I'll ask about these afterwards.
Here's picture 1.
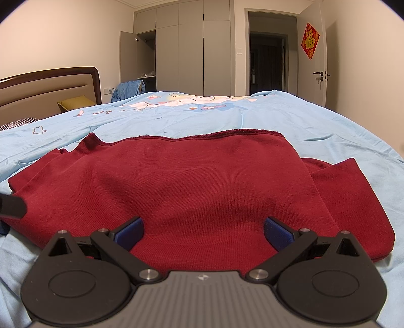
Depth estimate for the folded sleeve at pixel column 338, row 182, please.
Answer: 181mm.
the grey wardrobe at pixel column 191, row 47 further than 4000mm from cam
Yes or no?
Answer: No.
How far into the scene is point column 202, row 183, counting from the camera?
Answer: 192mm.
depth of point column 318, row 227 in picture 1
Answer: 139mm.
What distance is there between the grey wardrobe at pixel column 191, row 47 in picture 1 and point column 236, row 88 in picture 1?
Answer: 990mm.
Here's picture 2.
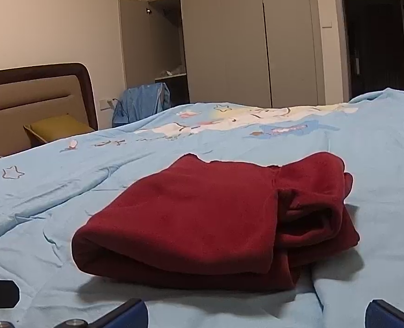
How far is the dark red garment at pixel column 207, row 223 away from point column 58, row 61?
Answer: 2716mm.
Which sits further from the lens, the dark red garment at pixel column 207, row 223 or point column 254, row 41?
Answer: Point column 254, row 41.
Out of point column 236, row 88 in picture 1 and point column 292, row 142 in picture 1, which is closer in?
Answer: Point column 292, row 142 in picture 1.
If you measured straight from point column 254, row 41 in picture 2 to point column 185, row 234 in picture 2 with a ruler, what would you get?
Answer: 3056mm.
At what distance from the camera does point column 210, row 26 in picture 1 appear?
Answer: 2267mm.
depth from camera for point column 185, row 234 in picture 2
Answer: 279mm.
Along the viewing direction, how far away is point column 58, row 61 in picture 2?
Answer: 2548mm.
